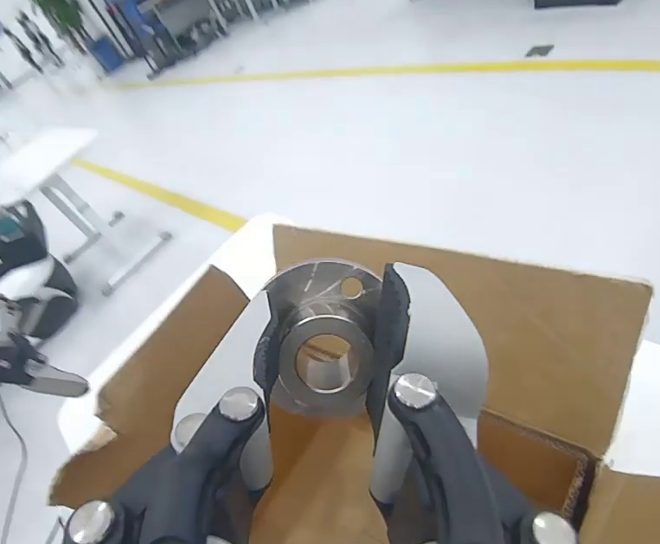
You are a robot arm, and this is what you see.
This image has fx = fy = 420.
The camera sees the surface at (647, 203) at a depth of 128 cm.
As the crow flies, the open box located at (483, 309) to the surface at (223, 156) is 261 cm.
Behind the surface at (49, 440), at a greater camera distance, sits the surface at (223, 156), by 104 cm.
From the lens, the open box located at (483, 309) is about 28 cm away.
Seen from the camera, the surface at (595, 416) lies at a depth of 24 cm.
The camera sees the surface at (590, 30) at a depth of 209 cm.
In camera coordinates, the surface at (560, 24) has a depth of 223 cm.
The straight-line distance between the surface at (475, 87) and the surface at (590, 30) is 67 cm.
